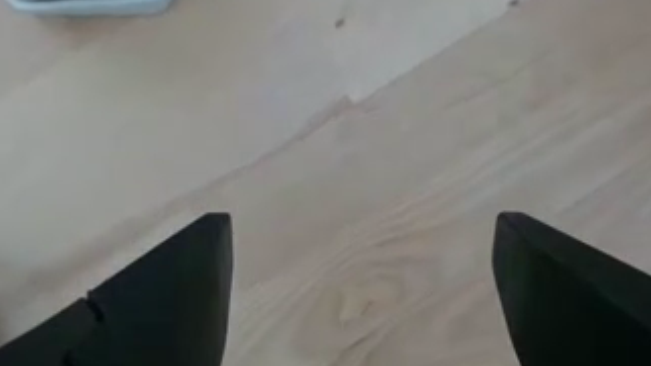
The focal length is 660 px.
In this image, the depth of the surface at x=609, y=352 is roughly 76 millimeters.
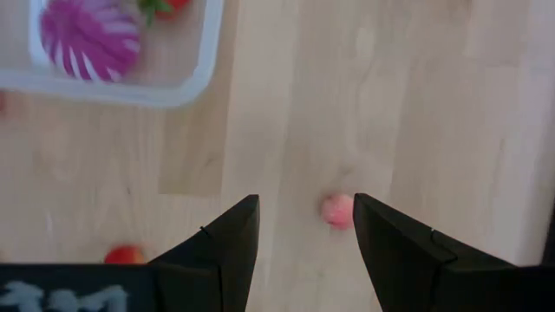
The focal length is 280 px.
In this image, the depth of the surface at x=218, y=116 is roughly 215 millimeters.
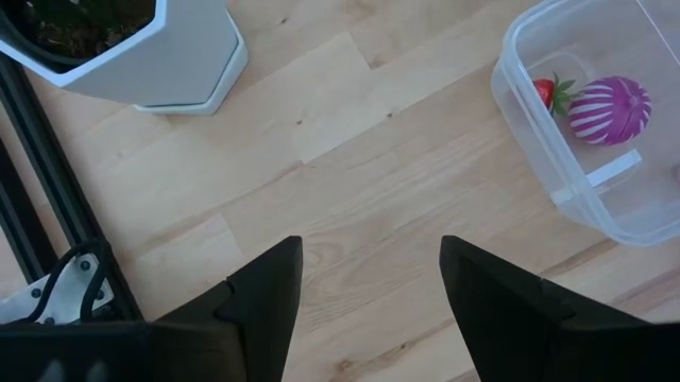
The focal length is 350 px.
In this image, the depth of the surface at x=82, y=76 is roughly 201 millimeters.
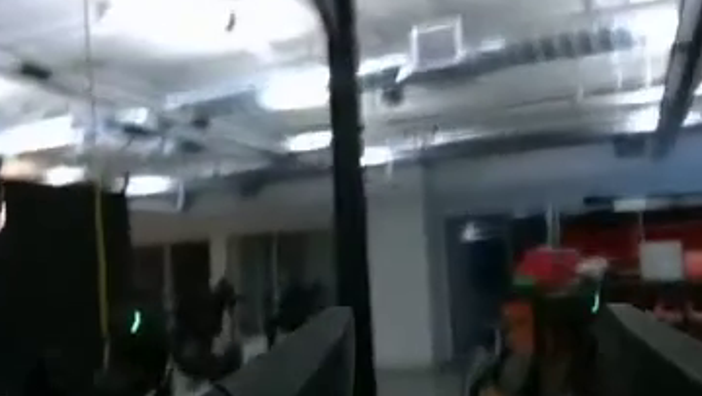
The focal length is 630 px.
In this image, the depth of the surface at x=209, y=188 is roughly 5178 millimeters.
